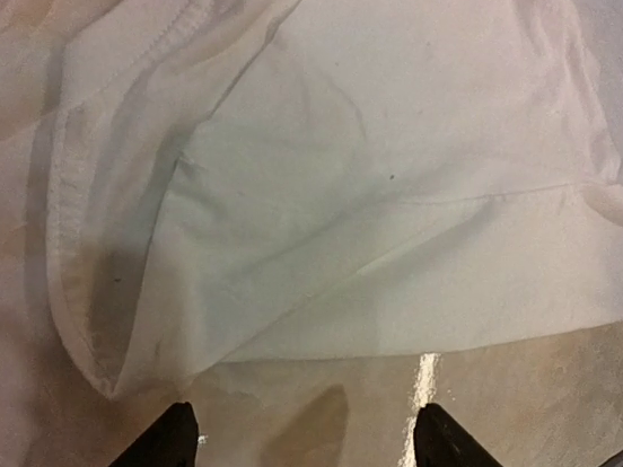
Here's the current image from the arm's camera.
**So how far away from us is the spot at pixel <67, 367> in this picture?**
0.100 m

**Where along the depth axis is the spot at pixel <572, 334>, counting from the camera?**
0.184 m

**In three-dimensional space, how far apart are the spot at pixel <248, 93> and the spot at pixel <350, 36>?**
0.048 m

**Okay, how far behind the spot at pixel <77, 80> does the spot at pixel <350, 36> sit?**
0.033 m

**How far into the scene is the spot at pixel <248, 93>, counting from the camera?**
0.121 m

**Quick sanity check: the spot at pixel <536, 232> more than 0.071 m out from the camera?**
yes

